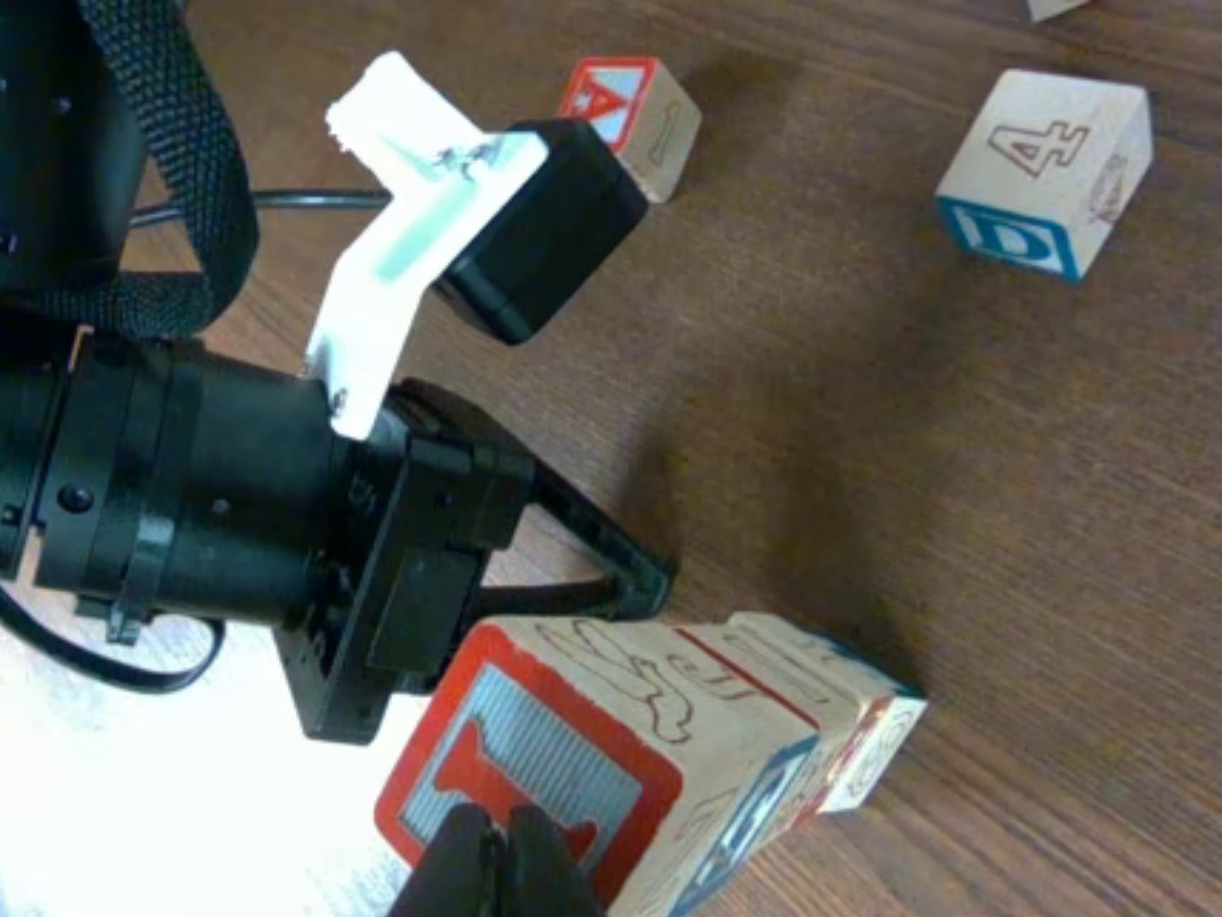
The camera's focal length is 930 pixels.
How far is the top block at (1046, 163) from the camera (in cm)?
20.8
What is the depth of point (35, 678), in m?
0.457
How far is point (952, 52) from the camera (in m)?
0.243
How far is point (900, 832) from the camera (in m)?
0.213
